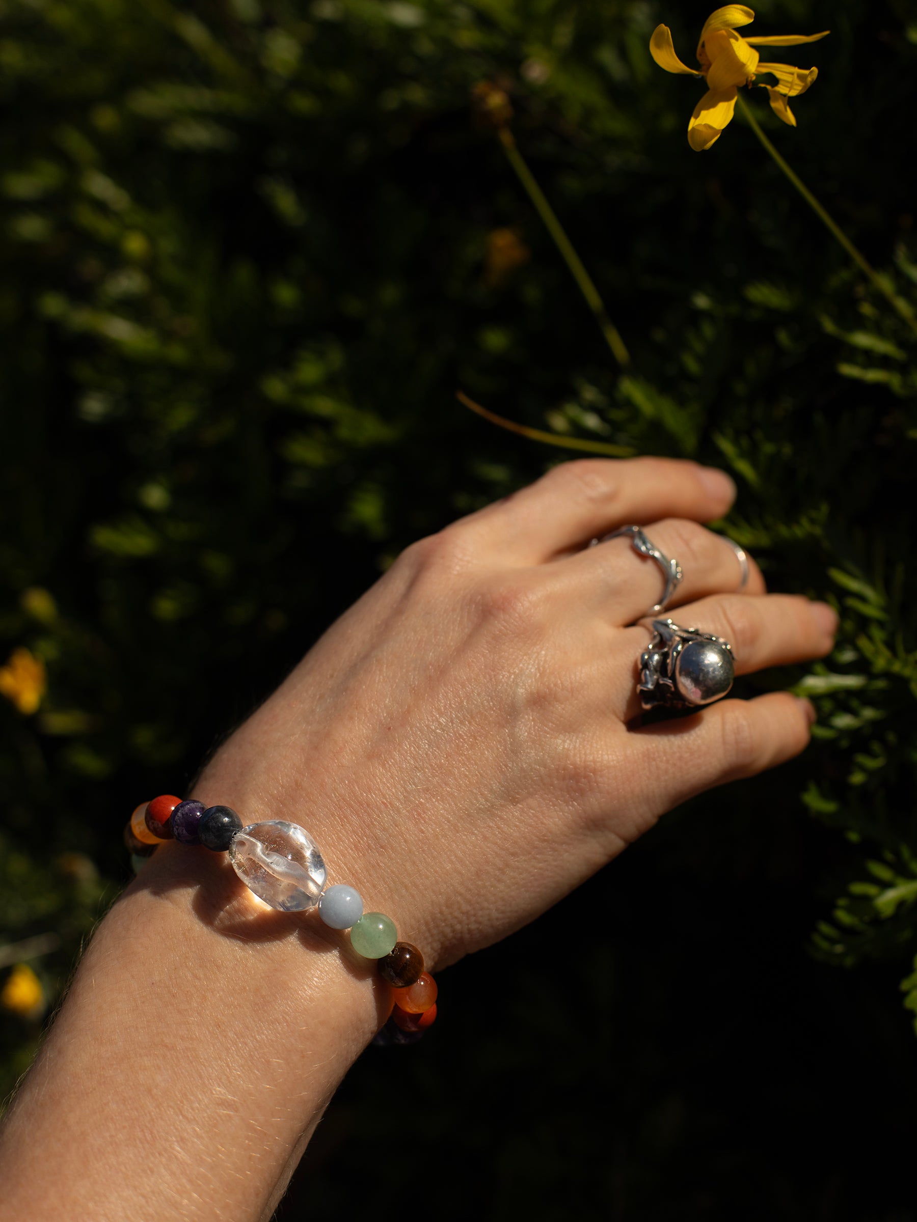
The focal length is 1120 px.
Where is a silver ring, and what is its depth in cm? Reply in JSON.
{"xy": [683, 667], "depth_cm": 20.6}
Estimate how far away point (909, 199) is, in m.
0.243
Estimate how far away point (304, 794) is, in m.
0.210
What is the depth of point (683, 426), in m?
0.242
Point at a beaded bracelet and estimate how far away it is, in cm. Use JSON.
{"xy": [294, 891], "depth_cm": 19.6}
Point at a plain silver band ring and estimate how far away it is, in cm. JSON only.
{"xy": [654, 555], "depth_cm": 22.6}
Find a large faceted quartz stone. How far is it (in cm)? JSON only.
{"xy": [279, 864], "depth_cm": 19.6}
